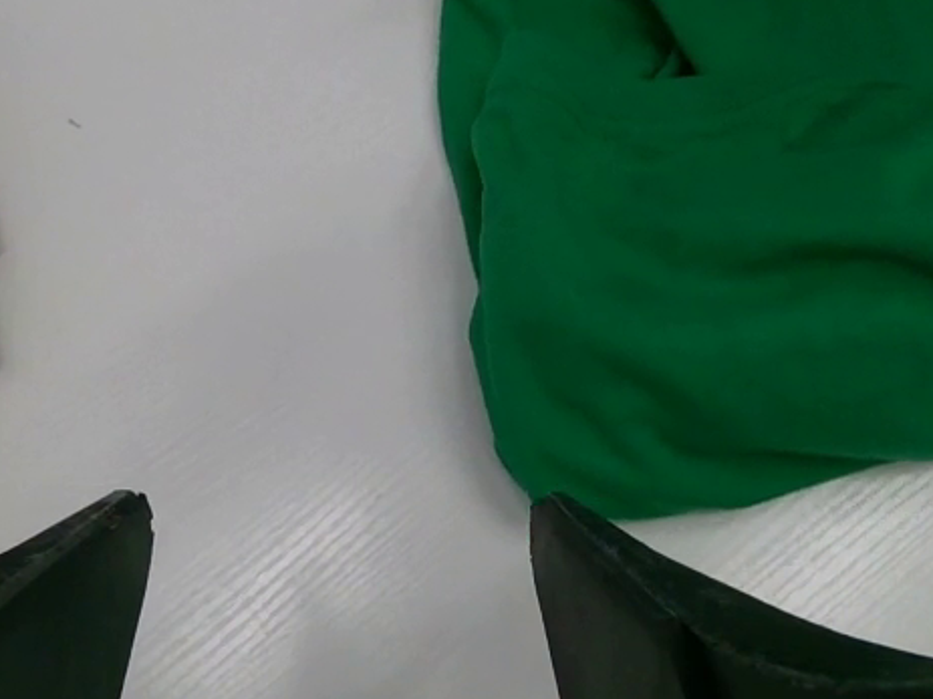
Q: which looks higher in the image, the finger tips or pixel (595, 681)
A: In the image, the finger tips appear higher than pixel (595, 681).
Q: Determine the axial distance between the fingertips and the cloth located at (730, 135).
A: The cloth located at (730, 135) is 191 mm ahead.
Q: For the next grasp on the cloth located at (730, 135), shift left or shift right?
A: Right, I think.
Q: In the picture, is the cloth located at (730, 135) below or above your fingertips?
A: The cloth located at (730, 135) appears above the fingertips in the picture.
